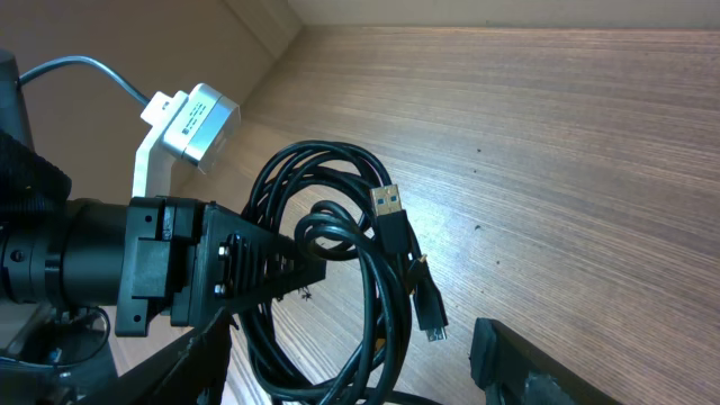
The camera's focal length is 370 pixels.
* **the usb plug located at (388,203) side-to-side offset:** 1.4 centimetres to the right
